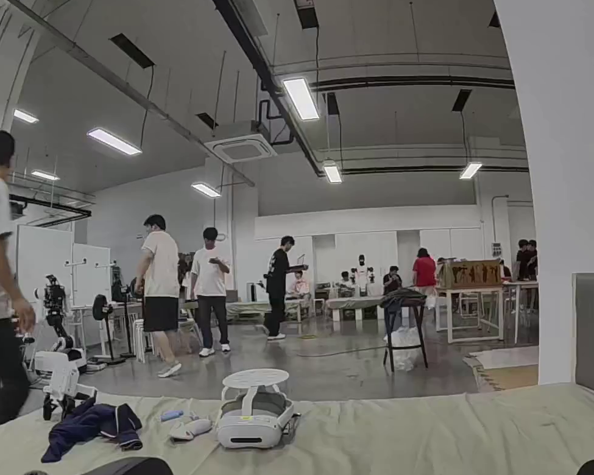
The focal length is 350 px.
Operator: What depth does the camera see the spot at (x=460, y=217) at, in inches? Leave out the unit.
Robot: 260.9
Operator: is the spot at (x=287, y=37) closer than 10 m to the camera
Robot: Yes.
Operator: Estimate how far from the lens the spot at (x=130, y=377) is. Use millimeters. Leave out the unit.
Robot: 3369
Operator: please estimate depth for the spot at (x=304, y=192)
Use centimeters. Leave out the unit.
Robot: 783.0
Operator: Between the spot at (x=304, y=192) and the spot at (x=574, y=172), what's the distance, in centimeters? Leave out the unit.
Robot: 695.4
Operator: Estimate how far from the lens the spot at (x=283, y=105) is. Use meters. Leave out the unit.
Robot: 5.235
